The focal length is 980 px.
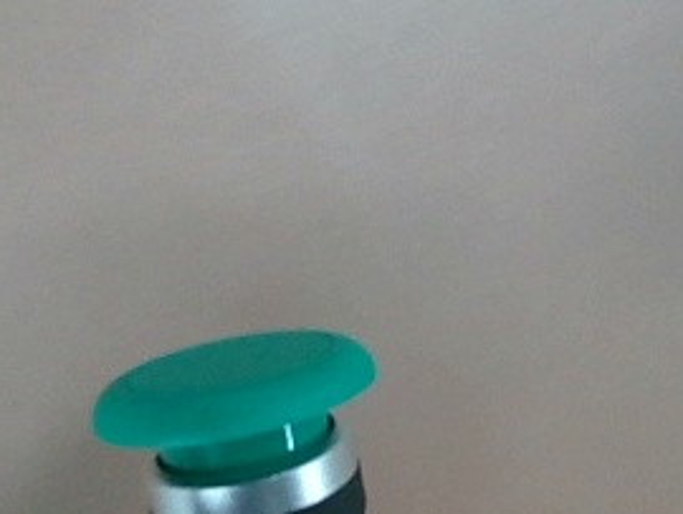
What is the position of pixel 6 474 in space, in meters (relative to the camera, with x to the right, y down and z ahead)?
(-0.117, 0.076, 0.342)

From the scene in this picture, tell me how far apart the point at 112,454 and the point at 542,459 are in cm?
15.4

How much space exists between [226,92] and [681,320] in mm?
179

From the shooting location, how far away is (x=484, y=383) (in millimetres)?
348

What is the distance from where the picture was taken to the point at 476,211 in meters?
0.338

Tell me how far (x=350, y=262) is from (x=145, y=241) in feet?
0.228

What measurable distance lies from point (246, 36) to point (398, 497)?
0.558 feet

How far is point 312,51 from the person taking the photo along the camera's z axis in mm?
325

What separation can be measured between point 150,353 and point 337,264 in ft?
0.234

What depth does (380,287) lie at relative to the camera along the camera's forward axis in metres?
0.340

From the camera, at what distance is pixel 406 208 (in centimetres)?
33.6

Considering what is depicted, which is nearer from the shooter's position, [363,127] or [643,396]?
[363,127]

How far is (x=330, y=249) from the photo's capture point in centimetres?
33.7

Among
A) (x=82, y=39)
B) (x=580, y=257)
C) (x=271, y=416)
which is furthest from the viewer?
(x=580, y=257)

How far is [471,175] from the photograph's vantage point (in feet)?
1.101

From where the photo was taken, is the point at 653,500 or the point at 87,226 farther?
the point at 653,500

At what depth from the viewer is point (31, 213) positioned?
328 millimetres

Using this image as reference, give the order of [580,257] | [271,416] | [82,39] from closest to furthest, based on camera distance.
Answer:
[271,416] → [82,39] → [580,257]

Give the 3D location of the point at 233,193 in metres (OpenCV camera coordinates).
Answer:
(-0.036, -0.021, 0.332)

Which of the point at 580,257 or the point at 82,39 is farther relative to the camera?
the point at 580,257

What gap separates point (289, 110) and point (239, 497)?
8.61 inches

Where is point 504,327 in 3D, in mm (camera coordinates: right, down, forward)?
(58, 25, 345)

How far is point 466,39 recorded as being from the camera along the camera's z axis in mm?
328
